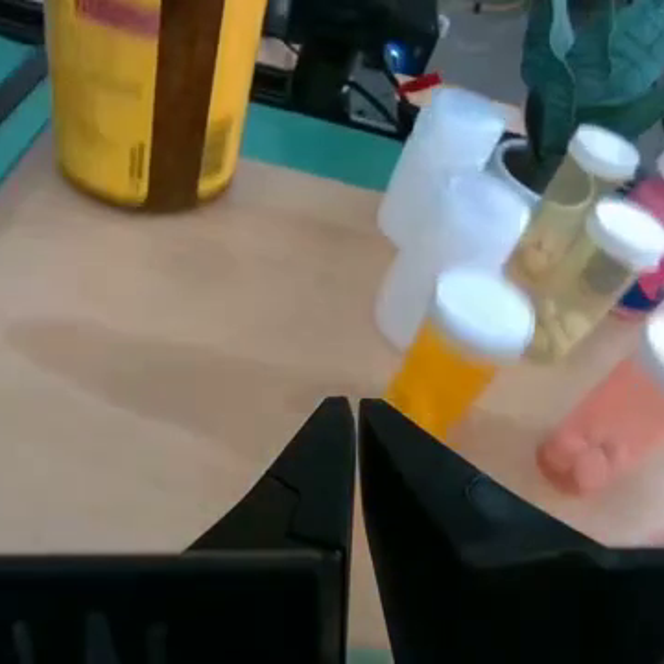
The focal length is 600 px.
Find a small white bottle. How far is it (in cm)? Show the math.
Position in the image: (458, 128)
Edges: (393, 242), (477, 95)
Apparent size = sqrt((477 - 393)**2 + (242 - 95)**2) = 169 px
Real size ~ 6.4 cm
Depth = focal length * real size / apparent size = 600 * 6.4 / 169 = 22.7 cm
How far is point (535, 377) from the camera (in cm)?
22.2
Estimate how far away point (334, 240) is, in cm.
24.7
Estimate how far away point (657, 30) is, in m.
0.45
